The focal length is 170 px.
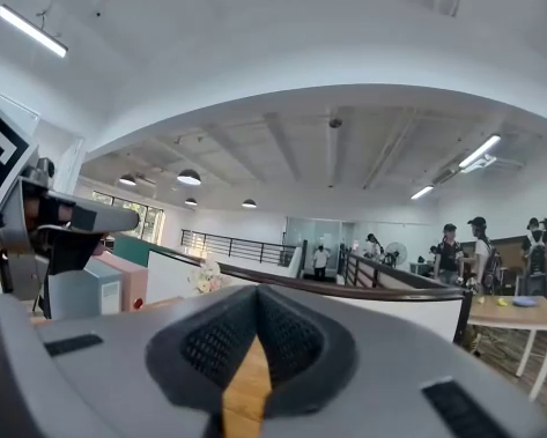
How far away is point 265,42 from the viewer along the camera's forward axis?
1.174m

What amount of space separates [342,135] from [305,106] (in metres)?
2.915

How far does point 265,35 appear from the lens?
3.917 feet

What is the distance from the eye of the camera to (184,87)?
1.381 meters

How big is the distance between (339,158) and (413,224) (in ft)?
11.129

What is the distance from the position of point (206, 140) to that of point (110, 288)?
178.89 inches

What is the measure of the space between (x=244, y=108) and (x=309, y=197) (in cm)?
513.3

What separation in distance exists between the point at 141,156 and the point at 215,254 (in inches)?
174.70

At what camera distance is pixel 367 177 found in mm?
5060

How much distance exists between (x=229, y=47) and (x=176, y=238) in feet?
21.984

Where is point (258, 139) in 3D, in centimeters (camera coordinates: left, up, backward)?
(36.2, 202.3, -411.1)

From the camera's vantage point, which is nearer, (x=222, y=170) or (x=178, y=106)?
(x=178, y=106)

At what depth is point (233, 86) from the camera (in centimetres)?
115.1

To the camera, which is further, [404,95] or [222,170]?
[222,170]

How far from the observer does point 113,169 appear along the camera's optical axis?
4.088 meters

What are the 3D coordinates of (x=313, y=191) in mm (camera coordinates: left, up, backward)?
(-1446, 968, -6080)

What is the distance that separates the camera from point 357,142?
11.876ft

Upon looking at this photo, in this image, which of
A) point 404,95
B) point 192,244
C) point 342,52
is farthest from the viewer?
point 192,244

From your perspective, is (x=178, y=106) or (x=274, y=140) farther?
(x=274, y=140)

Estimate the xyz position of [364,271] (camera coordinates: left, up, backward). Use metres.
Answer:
(-1.503, -0.876, -2.722)

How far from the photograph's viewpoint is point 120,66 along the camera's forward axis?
1588 millimetres

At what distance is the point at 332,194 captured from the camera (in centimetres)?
590.0

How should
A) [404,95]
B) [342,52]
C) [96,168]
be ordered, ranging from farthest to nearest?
[96,168] > [342,52] > [404,95]
